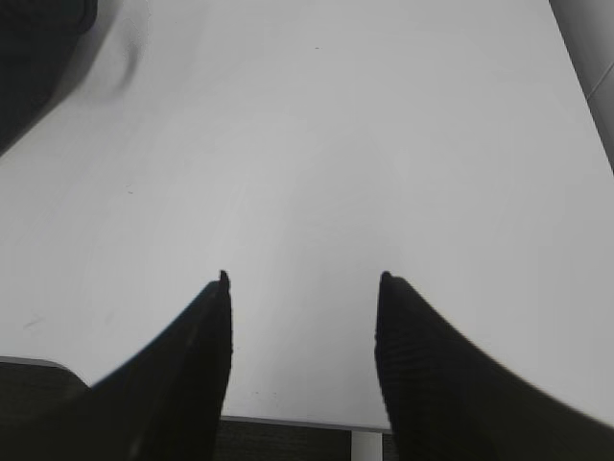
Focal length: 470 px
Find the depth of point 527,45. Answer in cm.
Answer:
53.6 centimeters.
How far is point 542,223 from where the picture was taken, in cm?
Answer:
40.4 centimeters.
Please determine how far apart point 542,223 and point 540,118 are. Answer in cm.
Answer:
12.8 centimeters.
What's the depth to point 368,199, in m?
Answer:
0.408 meters.
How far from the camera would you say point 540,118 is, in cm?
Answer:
47.3 centimeters.
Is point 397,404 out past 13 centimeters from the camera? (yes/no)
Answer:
No.
